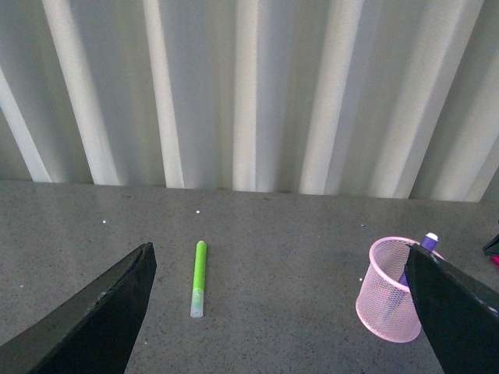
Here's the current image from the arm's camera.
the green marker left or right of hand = left
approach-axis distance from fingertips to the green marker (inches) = 9
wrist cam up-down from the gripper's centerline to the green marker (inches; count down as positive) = +10
